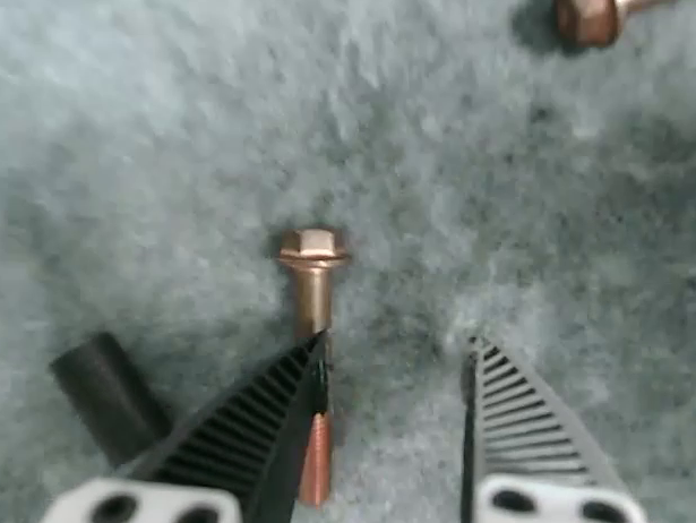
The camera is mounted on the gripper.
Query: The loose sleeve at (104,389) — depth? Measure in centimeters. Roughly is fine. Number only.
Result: 14
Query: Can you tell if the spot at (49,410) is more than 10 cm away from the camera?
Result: Yes.
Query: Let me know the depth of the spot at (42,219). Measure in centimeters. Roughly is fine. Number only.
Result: 15
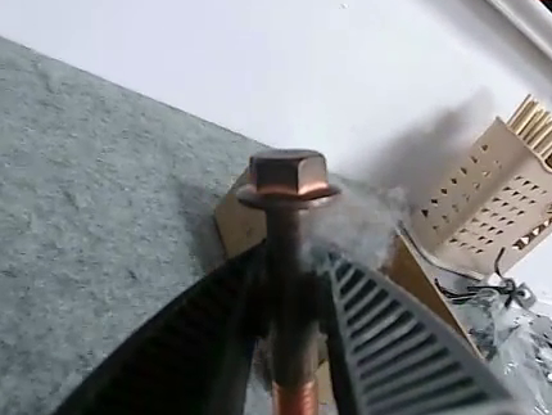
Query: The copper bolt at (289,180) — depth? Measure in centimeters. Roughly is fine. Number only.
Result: 11
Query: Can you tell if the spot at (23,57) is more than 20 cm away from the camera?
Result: Yes.
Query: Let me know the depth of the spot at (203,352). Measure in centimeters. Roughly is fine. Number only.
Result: 10
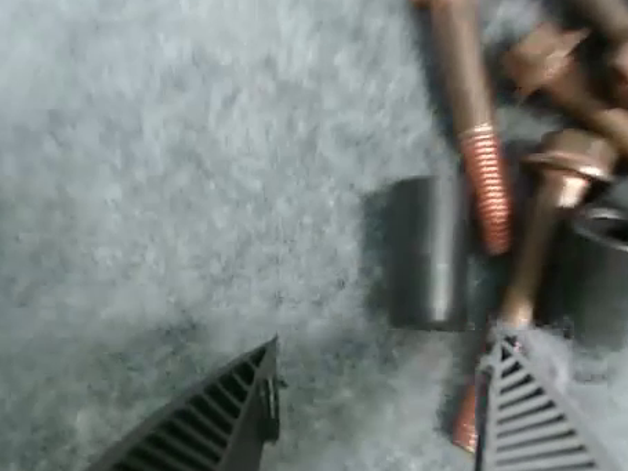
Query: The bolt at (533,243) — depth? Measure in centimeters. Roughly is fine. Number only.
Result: 14
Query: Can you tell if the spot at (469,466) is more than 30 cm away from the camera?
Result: No.
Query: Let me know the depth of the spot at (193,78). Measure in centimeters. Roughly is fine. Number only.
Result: 17
